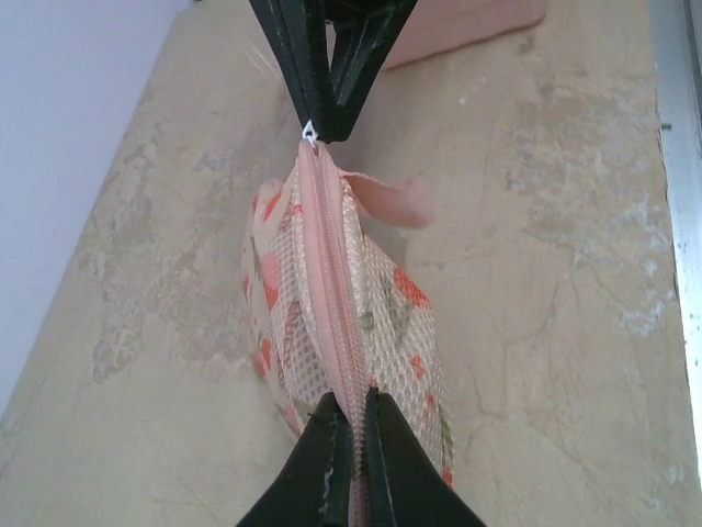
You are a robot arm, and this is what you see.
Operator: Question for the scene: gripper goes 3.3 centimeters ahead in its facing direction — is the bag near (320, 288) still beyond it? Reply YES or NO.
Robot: NO
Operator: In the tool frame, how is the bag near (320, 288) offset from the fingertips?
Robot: 0.9 centimeters left, 2.4 centimeters up, 1.5 centimeters forward
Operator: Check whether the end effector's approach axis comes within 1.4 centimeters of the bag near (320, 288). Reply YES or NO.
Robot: NO
